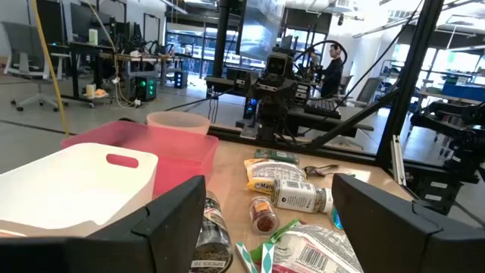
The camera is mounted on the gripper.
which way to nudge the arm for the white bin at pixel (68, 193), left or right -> Left
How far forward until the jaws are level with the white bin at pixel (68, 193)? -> 22.8 centimetres
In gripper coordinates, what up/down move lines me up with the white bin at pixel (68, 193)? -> Down: 15.3 centimetres
